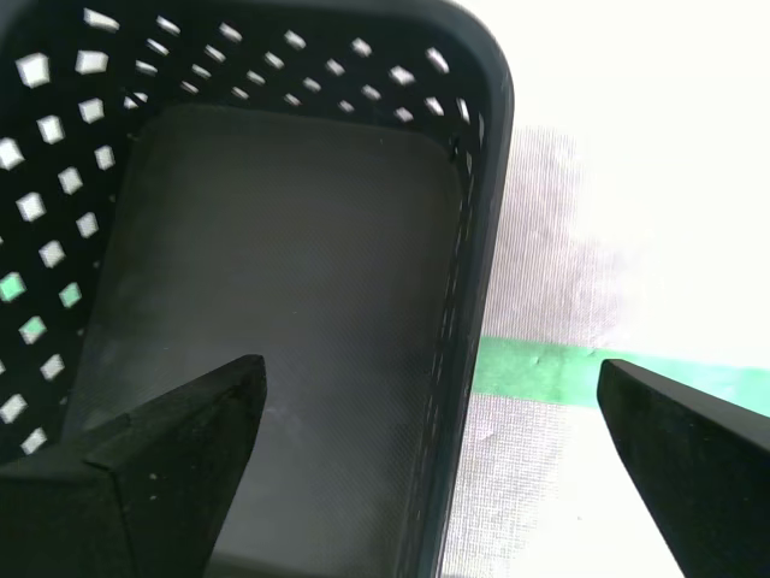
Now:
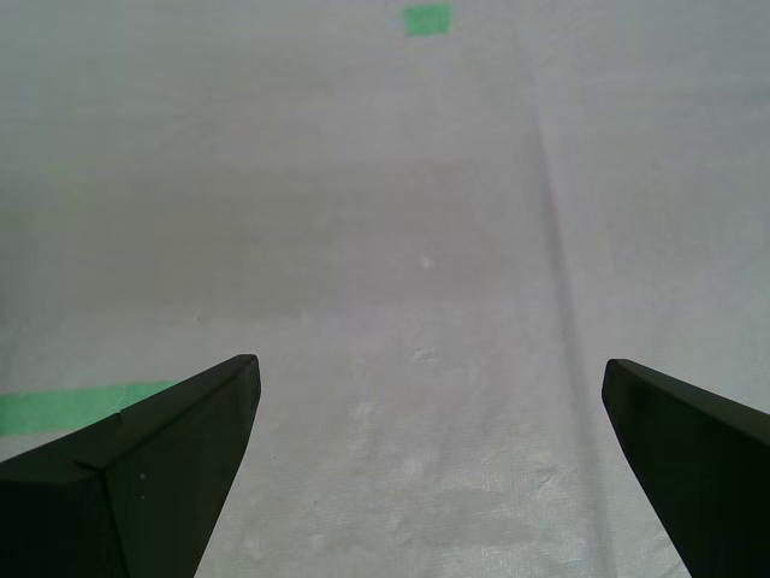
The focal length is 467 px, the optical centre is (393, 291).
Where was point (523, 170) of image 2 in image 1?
out of view
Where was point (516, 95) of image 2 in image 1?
out of view
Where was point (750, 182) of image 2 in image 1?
out of view
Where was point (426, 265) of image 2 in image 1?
out of view
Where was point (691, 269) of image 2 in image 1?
out of view
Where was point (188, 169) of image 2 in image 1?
out of view
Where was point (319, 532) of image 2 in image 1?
out of view
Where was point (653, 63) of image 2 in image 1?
out of view
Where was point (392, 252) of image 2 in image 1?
out of view
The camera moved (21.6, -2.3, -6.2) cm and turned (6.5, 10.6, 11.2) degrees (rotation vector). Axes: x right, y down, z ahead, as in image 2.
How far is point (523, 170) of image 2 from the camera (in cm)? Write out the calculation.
Match in image 1: out of view, so can't triangulate
Depth by eye ~ 26.3 cm
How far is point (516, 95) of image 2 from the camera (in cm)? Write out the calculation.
Match in image 1: out of view, so can't triangulate
Depth by eye ~ 27.3 cm
